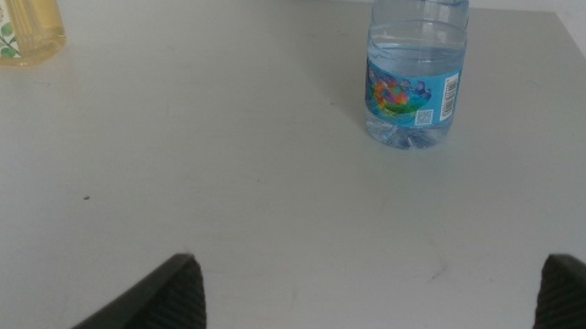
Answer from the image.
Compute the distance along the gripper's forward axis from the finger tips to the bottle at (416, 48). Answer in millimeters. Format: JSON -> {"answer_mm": 246}
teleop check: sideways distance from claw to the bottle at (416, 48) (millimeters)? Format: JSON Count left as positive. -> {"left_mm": -37}
